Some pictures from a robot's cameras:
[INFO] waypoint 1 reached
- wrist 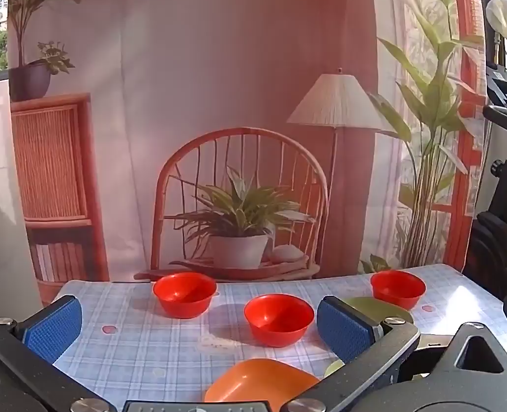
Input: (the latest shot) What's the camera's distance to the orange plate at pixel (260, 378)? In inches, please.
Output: 19.3 inches
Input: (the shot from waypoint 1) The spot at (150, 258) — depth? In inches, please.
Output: 34.0 inches
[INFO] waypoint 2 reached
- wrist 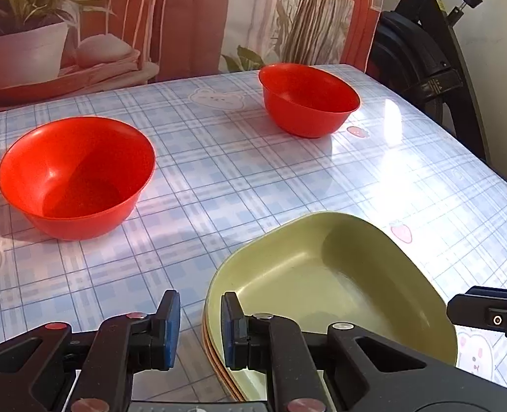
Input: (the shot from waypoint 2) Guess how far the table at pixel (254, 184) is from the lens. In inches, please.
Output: 13.2 inches
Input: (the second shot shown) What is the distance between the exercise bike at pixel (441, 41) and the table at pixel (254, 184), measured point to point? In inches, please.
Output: 27.5 inches
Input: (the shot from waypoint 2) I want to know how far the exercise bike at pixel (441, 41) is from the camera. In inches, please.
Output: 28.5 inches
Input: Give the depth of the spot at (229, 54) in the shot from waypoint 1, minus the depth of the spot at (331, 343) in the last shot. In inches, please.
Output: 25.7 inches
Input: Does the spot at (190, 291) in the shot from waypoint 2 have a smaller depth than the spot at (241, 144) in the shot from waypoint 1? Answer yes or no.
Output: yes
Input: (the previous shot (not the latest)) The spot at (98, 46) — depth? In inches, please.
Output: 27.1 inches
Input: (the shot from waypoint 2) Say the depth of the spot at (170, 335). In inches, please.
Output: 4.1 inches
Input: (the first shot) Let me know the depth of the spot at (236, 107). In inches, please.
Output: 30.8 inches
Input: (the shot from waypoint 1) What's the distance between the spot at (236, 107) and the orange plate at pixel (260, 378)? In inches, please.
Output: 21.6 inches
